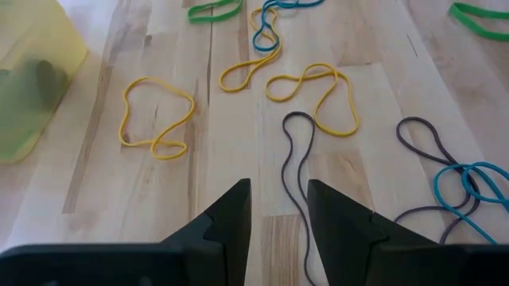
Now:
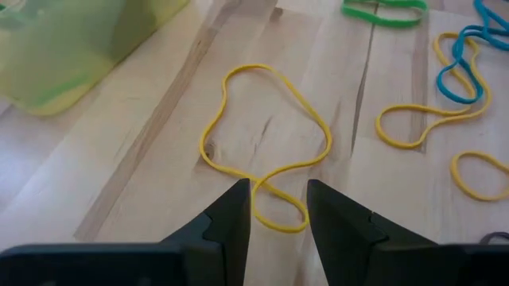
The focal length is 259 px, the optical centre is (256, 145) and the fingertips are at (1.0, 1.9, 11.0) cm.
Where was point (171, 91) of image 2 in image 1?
[93, 115]
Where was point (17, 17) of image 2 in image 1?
out of view
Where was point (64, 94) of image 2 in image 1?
[25, 143]
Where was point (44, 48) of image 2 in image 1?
out of view
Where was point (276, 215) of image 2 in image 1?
[168, 153]
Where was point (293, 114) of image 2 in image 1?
[171, 98]
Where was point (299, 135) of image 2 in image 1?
[176, 108]
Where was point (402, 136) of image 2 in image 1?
[236, 84]
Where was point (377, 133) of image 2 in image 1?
[221, 89]
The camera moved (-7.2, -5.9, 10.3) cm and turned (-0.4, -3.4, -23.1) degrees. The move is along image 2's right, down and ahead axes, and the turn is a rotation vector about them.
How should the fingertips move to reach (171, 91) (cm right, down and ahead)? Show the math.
Same point in image 1: (93, 115)
Lens distortion: small
Corrected for the turn = (93, 115) rotated by (0.4, 3.4, 23.1) degrees = (137, 58)
Shift in x = 137 - 171 = -34 px
Pixels from centre = 137 - 256 = -119 px
Depth = (focal length * move right - pixels from centre * move ahead) / shift = (259 * (-7.2) - (-119) * 10.3) / (-34) = (-1864.8 - (-1225.7)) / (-34) = -639.1 / (-34) = 18.8 cm
Right of the camera = (x - centre x) * depth / focal length = (171 - 256) * 18.8 / 259 = -6.2 cm
Down from the camera = (y - centre y) * depth / focal length = (91 - 145) * 18.8 / 259 = -3.9 cm
From the fingertips = (right, down, depth) - fingertips = (-6.2, -3.9, 18.8) - (1.0, 1.9, 11.0) = (-7.2, -5.8, 7.8) cm
Between the fingers? no
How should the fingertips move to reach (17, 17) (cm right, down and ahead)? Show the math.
Same point in image 1: out of view, so can't triangulate
Depth by eye ~ 12.5 cm
Right of the camera ~ -11.7 cm
Down from the camera ~ -6.3 cm
From the fingertips = (right, down, depth) - fingertips = (-11.7, -6.3, 12.5) - (1.0, 1.9, 11.0) = (-12.7, -8.2, 1.5) cm
Between the fingers? no
